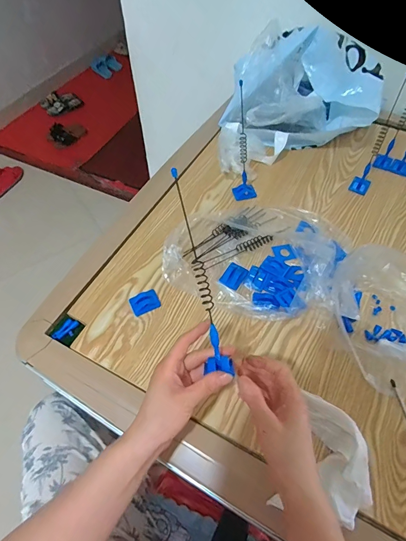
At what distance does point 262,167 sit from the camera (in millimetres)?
732

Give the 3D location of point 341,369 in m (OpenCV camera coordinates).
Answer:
(0.199, 0.142, 0.481)

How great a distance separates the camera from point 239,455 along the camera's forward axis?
1.401ft

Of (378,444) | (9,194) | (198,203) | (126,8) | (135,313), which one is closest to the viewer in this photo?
(378,444)

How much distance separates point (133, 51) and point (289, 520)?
133.6 centimetres

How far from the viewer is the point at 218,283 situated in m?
0.561

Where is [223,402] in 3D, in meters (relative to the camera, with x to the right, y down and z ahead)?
(0.028, 0.180, 0.457)

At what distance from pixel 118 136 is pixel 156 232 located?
1706mm

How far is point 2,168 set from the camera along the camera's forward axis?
1921mm

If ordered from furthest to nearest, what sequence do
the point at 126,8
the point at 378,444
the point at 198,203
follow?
1. the point at 126,8
2. the point at 198,203
3. the point at 378,444

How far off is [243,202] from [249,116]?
0.191 metres

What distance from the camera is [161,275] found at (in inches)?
22.43

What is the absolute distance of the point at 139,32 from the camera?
43.57 inches

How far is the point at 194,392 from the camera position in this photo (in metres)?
0.350

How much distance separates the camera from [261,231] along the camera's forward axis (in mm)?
622

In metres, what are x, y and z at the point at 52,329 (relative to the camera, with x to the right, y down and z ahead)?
(-0.238, 0.094, 0.529)

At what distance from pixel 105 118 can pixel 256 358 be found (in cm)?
230.2

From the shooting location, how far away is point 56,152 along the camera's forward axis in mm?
2113

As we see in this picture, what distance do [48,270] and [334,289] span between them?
139.2 cm

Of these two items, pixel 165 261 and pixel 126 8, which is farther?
pixel 126 8

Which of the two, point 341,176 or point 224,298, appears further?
point 341,176

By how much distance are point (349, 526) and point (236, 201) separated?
0.530 m

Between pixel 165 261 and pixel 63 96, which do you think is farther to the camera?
pixel 63 96
